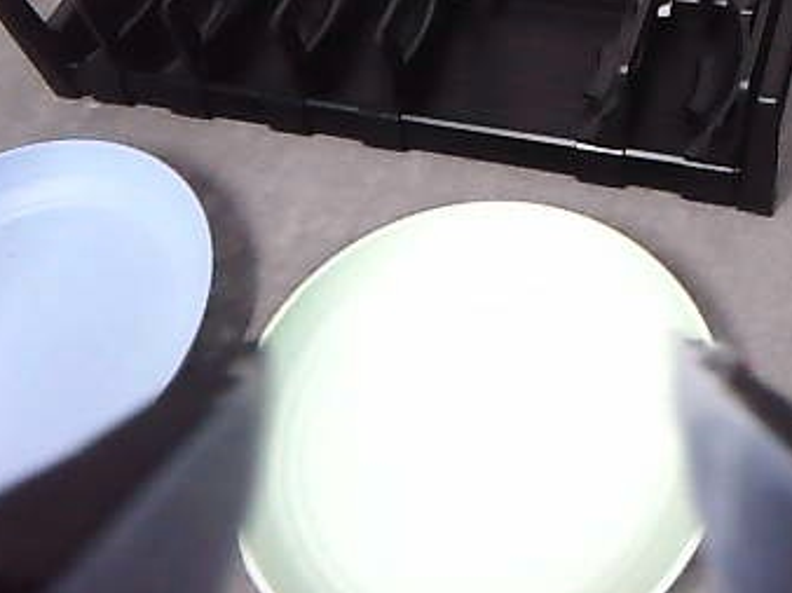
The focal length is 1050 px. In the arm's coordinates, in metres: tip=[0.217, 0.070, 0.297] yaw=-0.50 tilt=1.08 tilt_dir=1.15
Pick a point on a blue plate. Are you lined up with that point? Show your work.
Blue plate: at (3, 324)
Going straight down, the gripper lands: below the picture
Offset right in the picture ≈ -0.276 m
Offset up in the picture ≈ 0.201 m
Picture right, in the arm's axes = (cos(yaw), sin(yaw)) = (cos(-0.50), sin(-0.50)) = (0.878, -0.479)
Picture up, in the arm's axes = (-sin(yaw), cos(yaw)) = (0.479, 0.878)
Move = offset right * picture right + offset up * picture up = -0.276 * (0.878, -0.479) + 0.201 * (0.479, 0.878) = (-0.146, 0.309) m
Goal = tip + move = (0.217, 0.070) + (-0.146, 0.309) = (0.071, 0.379) m
Distance to move = sqrt((-0.146)^2 + 0.309^2) = 0.342 m
Lined up (within 0.02 m)? 0.342 >= 0.02, so no
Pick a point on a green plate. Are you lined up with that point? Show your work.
Green plate: at (472, 437)
Going straight down, the gripper lands: below the picture
Offset right in the picture ≈ -0.049 m
Offset up in the picture ≈ 0.127 m
Picture right, in the arm's axes = (cos(yaw), sin(yaw)) = (cos(-0.50), sin(-0.50)) = (0.878, -0.479)
Picture up, in the arm's axes = (-sin(yaw), cos(yaw)) = (0.479, 0.878)
Move = offset right * picture right + offset up * picture up = -0.049 * (0.878, -0.479) + 0.127 * (0.479, 0.878) = (0.018, 0.135) m
Goal = tip + move = (0.217, 0.070) + (0.018, 0.135) = (0.235, 0.205) m
Distance to move = sqrt(0.018^2 + 0.135^2) = 0.136 m
Lined up (within 0.02 m)? 0.136 >= 0.02, so no
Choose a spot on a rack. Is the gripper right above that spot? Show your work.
Rack: at (422, 36)
Going straight down, the gripper lands: below the picture
Offset right in the picture ≈ -0.072 m
Offset up in the picture ≈ 0.334 m
Picture right, in the arm's axes = (cos(yaw), sin(yaw)) = (cos(-0.50), sin(-0.50)) = (0.878, -0.479)
Picture up, in the arm's axes = (-sin(yaw), cos(yaw)) = (0.479, 0.878)
Move = offset right * picture right + offset up * picture up = -0.072 * (0.878, -0.479) + 0.334 * (0.479, 0.878) = (0.097, 0.328) m
Goal = tip + move = (0.217, 0.070) + (0.097, 0.328) = (0.314, 0.398) m
Distance to move = sqrt(0.097^2 + 0.328^2) = 0.342 m
Lined up (within 0.02 m)? 0.342 >= 0.02, so no
